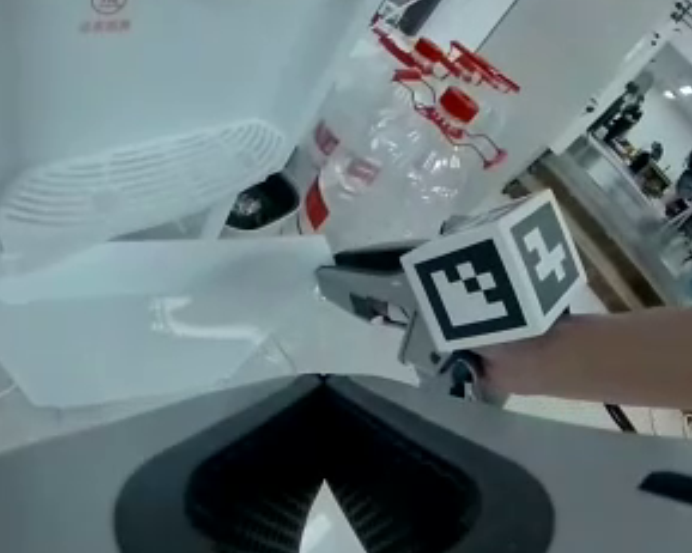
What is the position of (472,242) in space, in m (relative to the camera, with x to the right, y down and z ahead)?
(0.067, -0.016, 0.186)

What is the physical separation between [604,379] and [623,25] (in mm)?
1280

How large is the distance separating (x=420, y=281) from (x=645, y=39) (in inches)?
53.45

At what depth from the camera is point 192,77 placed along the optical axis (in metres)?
0.202

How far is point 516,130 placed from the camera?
1181mm

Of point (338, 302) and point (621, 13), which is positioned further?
point (621, 13)

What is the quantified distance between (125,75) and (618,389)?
13.51 inches

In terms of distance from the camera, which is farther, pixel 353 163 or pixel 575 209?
pixel 575 209

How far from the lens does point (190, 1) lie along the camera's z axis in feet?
0.494

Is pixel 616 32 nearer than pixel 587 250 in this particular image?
Yes

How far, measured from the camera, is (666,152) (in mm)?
4140

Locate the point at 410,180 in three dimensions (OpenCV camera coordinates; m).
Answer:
(0.111, -0.160, 0.594)

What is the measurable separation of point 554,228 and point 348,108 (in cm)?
60.7

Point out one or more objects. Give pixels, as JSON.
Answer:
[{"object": "door", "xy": [144, 326]}]

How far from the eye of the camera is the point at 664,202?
14.521ft

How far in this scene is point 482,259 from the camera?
186 millimetres

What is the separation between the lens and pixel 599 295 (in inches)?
73.40

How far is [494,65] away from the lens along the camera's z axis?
3.656 ft
